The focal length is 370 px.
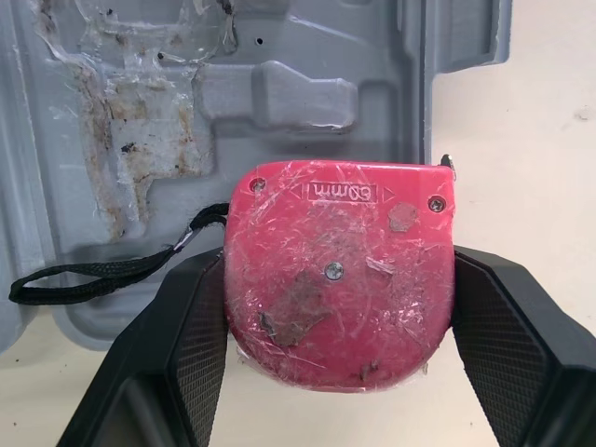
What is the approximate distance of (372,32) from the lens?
0.120m

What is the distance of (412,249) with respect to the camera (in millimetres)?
87

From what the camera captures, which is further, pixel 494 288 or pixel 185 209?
pixel 185 209

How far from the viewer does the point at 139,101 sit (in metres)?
0.114

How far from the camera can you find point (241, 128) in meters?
0.120

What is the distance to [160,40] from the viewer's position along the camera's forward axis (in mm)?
112

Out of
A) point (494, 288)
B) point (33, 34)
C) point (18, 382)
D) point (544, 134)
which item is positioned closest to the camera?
point (494, 288)

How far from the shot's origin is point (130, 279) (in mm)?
112

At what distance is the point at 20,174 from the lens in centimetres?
10.7

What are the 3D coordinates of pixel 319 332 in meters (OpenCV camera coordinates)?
(0.005, 0.025, 0.084)

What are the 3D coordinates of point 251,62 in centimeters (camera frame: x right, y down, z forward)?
(-1.5, -5.1, 11.8)

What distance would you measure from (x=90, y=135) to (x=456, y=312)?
4.57 inches

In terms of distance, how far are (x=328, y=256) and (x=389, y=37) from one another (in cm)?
8.0

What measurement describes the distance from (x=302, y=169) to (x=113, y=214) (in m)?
0.066

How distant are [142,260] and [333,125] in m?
0.075

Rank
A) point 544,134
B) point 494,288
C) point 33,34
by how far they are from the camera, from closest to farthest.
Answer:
point 494,288, point 33,34, point 544,134

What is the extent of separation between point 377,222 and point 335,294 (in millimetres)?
20

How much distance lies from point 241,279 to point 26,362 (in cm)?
9.2

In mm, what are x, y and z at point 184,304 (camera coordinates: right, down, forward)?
(-22, 16, 70)

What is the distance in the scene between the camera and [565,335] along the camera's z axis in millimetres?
61

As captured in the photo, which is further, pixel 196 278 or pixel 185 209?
pixel 185 209

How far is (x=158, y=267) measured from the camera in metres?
0.116

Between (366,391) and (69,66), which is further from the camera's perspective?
(69,66)
